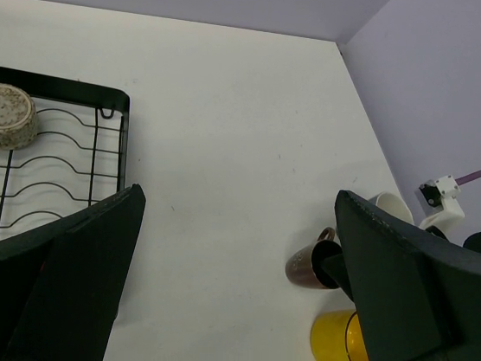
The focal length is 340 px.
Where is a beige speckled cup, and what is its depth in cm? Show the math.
Pixel: (3, 116)
Edge pixels: (7, 84), (7, 149)
Span in pixels = 149 - 84 = 65 px
Actual span ~ 7.5 cm
Depth = focal length * actual span / span in pixels = 340 * 7.5 / 65 = 39.2 cm
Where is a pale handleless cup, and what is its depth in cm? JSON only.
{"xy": [394, 205], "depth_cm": 56.3}
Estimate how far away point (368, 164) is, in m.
0.732
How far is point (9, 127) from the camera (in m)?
0.370
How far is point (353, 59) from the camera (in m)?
0.879
